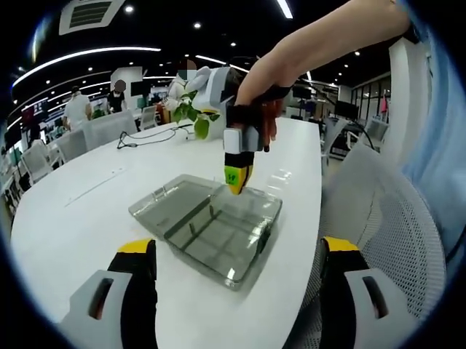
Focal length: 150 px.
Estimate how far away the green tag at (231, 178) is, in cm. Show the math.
Actual size ≈ 2.6 cm
Edge pixels: (231, 166), (231, 185)
Size in the image = 185 - 166 = 19 px
Depth = focal length * actual size / size in the image = 150 * 2.6 / 19 = 20.5 cm
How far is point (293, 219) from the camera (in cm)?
26.9
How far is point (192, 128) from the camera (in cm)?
95.3
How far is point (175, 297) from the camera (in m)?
0.13
